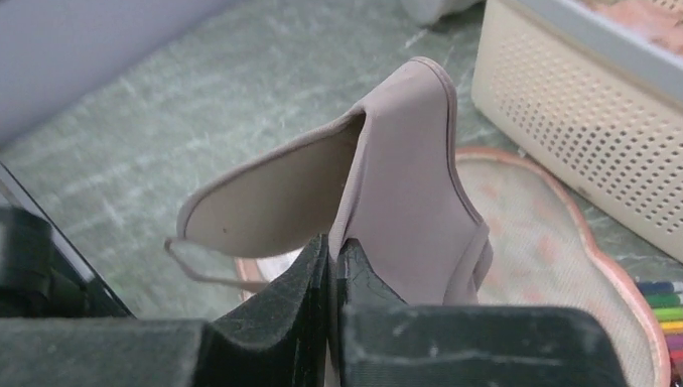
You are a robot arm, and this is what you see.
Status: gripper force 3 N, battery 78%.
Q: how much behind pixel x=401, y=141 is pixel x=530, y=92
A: 29 centimeters
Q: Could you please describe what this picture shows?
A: A dark gripper holds a soft pinkish-beige item above a grey-green surface, with a pink-edged mat, a cream perforated basket and some colourful sticks nearby.
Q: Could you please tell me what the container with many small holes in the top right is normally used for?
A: It is normally used for storing or carrying things.
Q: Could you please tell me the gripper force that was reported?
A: 3 N
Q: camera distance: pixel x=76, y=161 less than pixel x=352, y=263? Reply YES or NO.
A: NO
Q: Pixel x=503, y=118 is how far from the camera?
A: 50 centimeters
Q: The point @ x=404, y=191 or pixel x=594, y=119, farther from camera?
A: Pixel x=594, y=119
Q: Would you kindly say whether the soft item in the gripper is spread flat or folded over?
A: It is folded over.
